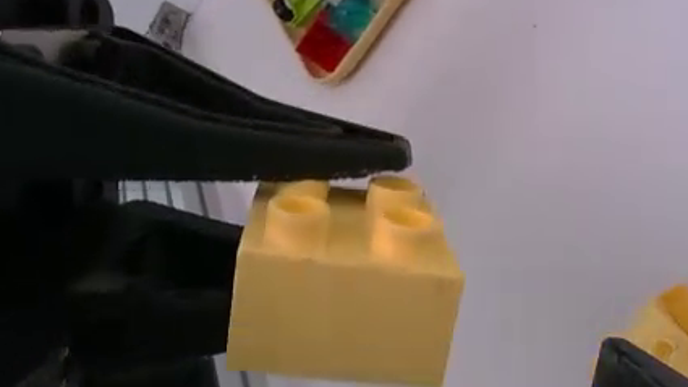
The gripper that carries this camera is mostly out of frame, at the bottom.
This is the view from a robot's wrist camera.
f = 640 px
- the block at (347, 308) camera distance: 0.09 m.
